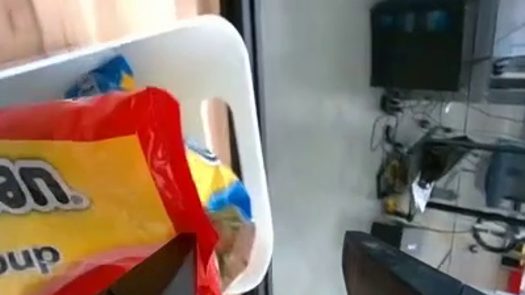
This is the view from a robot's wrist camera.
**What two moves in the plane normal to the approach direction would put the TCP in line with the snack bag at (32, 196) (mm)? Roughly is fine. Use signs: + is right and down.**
(-64, -14)

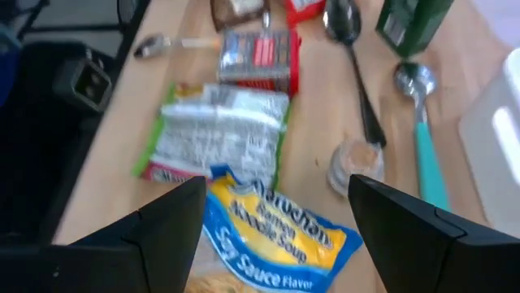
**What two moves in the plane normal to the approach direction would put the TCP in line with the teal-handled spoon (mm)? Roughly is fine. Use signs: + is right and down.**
(152, -26)

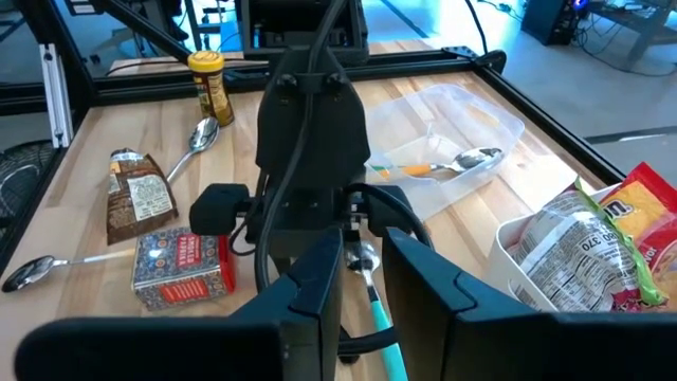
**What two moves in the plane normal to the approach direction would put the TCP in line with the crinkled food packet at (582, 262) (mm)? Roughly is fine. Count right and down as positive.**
(166, 81)

